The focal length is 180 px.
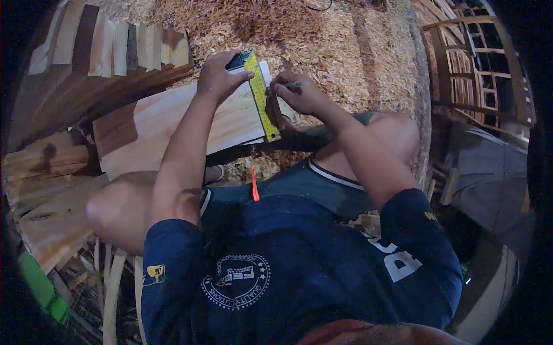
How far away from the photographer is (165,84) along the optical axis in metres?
0.542

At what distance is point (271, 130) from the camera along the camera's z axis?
0.458 metres

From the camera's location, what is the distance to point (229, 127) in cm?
44.2

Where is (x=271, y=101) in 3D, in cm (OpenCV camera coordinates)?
(-0.1, -17.0, 43.6)

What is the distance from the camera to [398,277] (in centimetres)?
12.9

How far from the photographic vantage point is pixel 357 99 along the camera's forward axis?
0.652 metres

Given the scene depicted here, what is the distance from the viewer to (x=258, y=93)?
16.73 inches

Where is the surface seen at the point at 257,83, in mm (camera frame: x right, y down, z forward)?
(-38, -215, 417)

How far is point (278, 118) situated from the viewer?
17.89 inches

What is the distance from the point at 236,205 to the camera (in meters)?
0.359

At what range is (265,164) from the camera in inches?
25.55
